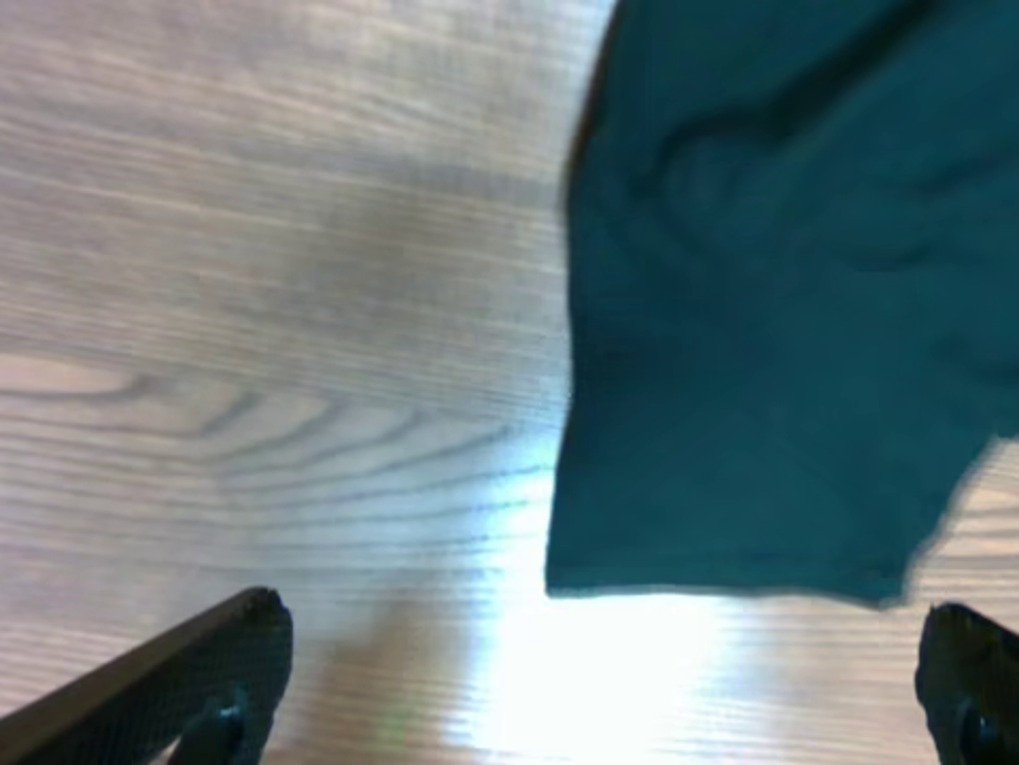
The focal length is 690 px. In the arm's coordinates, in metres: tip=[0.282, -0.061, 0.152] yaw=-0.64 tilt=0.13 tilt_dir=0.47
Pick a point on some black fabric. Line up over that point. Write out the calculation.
Black fabric: at (930, 222)
Spot straight below the gripper: (582, 326)
Offset right in the picture ≈ 0.122 m
Offset up in the picture ≈ 0.037 m
Picture right, in the arm's axes = (cos(yaw), sin(yaw)) = (cos(-0.64), sin(-0.64)) = (0.802, -0.597)
Picture up, in the arm's axes = (-sin(yaw), cos(yaw)) = (0.597, 0.802)
Move = offset right × picture right + offset up × picture up = 0.122 × (0.802, -0.597) + 0.037 × (0.597, 0.802) = (0.120, -0.043) m
Goal = tip + move = (0.282, -0.061) + (0.120, -0.043) = (0.402, -0.104) m
Length of the move = √(0.120² + (-0.043)²) = 0.127 m
Lined up to begin with (within 0.02 m)? 0.127 ≥ 0.02, so no
